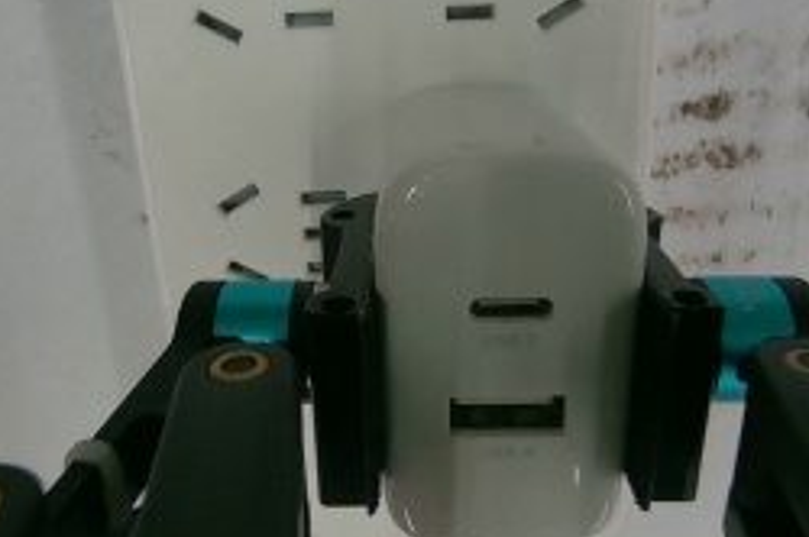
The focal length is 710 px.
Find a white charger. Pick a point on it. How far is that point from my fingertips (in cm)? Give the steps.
Where the fingertips would meet: at (465, 250), depth ≈ 11.2 cm
White charger: at (509, 234), depth ≈ 8.0 cm
Forward = object depth − fingertip depth = 8.0 − 11.2 = -3.2 cm
Right of the fingertips ≈ 0.2 cm
Down from the fingertips ≈ -0.4 cm
Straight-line distance = √(forward² + right² + down²) = √((-3.2)² + 0.2² + (-0.4)²) = 3.2 cm
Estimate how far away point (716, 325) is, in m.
0.077
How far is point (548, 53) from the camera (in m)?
0.113
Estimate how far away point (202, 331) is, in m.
0.084
